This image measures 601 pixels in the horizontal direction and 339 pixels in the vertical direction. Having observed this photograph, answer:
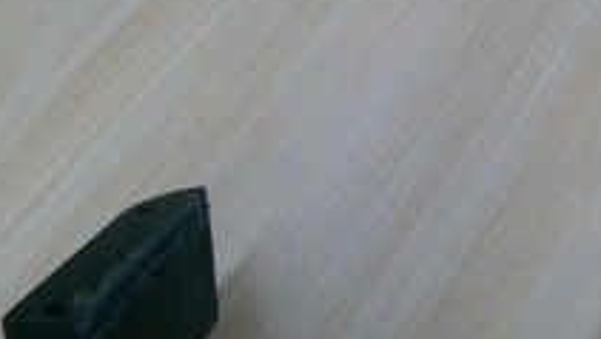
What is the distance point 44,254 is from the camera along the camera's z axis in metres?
0.12

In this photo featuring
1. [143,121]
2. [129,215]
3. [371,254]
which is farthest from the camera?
[143,121]

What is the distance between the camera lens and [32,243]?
0.388 feet

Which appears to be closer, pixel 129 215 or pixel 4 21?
pixel 129 215

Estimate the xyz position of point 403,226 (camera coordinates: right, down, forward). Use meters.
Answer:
(0.018, 0.010, 0.109)

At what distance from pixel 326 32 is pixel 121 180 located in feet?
0.17

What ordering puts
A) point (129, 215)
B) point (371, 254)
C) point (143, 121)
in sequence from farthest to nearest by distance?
point (143, 121), point (371, 254), point (129, 215)

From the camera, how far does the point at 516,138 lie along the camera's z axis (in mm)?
114

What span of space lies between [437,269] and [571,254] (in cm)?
2.4

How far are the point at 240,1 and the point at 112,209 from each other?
54 mm

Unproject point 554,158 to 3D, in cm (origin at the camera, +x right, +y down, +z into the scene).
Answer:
(4.8, -0.2, 11.1)

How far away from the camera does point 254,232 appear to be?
11.3 cm

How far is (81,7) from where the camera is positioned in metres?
0.15

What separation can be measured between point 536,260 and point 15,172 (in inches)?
3.85

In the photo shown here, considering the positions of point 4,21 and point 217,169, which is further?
point 4,21

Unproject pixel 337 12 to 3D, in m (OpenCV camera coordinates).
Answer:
(0.008, -0.034, 0.136)

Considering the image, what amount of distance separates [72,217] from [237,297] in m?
0.04

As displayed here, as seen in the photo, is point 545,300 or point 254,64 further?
point 254,64

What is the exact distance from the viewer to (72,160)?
0.413 feet

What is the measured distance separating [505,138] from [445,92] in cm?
1.6

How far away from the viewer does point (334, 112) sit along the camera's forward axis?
4.84 inches

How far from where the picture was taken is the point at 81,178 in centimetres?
12.4

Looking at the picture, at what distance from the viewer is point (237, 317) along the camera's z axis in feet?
0.35
